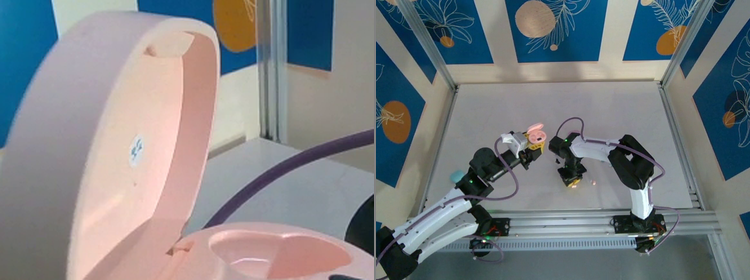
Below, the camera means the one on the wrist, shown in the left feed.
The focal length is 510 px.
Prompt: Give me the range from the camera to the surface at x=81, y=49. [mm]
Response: About 56 mm.

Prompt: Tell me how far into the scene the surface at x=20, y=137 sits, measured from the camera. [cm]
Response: I'd estimate 5.3 cm.

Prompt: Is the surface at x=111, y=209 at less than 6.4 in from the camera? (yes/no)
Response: Yes.

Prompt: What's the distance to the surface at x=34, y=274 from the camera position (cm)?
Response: Its depth is about 5.4 cm.

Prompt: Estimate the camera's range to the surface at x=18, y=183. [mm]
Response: 52 mm.

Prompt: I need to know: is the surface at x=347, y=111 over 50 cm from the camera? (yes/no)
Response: Yes.

